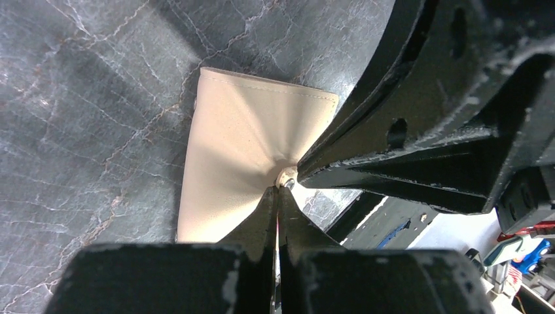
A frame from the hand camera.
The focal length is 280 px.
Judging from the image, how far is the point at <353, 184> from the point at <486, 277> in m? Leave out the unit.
0.692

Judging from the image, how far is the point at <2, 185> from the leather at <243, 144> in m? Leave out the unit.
0.093

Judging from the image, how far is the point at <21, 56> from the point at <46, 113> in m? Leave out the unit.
0.020

